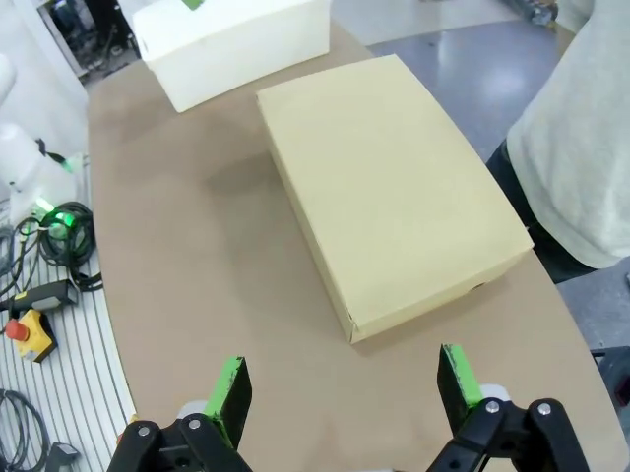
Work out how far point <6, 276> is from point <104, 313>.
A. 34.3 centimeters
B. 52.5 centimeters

A

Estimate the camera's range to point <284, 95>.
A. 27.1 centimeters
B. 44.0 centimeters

B

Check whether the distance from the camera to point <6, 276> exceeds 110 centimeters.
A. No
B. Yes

A

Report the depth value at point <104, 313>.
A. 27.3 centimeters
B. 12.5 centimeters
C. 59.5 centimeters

C

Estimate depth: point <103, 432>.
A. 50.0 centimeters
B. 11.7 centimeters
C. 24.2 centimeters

A

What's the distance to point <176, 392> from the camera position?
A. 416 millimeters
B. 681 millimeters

A

